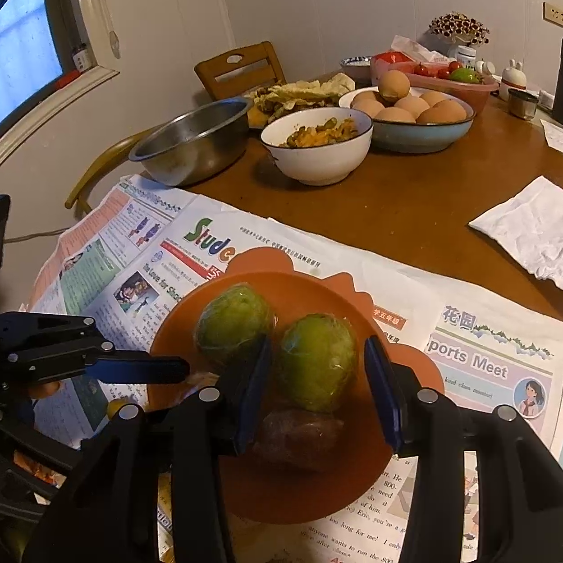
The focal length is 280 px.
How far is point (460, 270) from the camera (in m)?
0.187
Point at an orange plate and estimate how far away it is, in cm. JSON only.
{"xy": [264, 494], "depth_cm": 10.3}
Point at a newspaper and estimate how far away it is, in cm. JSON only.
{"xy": [151, 242], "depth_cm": 26.2}
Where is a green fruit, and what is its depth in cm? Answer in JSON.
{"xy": [319, 354], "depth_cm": 12.1}
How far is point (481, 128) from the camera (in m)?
0.341
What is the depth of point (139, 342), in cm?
18.3
